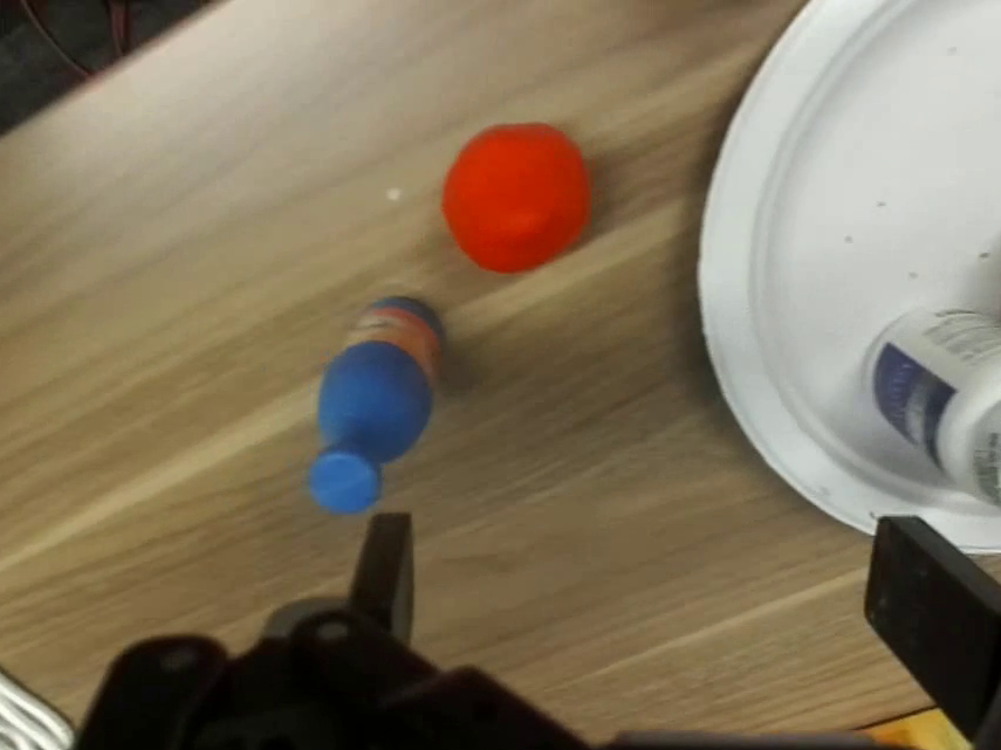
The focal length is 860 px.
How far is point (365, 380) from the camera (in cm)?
23.3
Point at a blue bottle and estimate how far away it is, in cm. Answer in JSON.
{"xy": [382, 370], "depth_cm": 23.7}
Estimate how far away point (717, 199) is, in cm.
26.3
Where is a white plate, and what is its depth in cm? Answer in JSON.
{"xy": [933, 109], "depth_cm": 26.6}
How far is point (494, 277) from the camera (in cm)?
29.4
